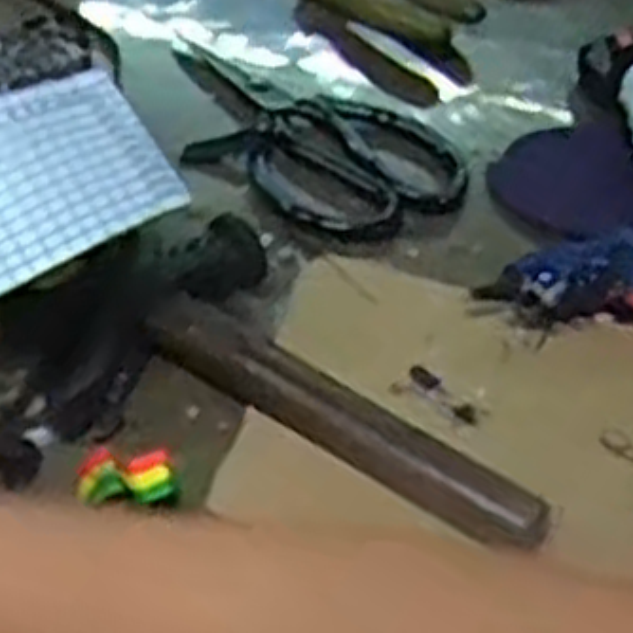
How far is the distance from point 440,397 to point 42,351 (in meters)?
0.157

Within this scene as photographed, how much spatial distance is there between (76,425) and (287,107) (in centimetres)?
24.2

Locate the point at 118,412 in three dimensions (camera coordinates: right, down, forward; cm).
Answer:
(-7.7, 3.7, 53.5)

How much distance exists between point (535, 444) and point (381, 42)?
30.5 cm

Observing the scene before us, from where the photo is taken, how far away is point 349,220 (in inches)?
24.82

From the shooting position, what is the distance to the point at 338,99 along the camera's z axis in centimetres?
70.9

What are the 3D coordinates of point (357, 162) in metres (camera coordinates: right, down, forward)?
(0.019, -0.074, 0.672)

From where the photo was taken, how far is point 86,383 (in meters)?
0.531

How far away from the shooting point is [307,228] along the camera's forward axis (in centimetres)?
62.9

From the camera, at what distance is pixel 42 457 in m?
0.508

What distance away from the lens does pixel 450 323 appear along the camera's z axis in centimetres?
59.1

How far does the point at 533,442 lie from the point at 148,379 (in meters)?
0.151

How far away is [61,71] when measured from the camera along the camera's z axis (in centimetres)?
50.6

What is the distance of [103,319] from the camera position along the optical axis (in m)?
0.540

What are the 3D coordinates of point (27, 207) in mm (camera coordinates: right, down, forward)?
(-98, -37, 468)

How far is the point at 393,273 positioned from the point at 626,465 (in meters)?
0.136

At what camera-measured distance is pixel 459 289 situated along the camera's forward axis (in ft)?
1.996
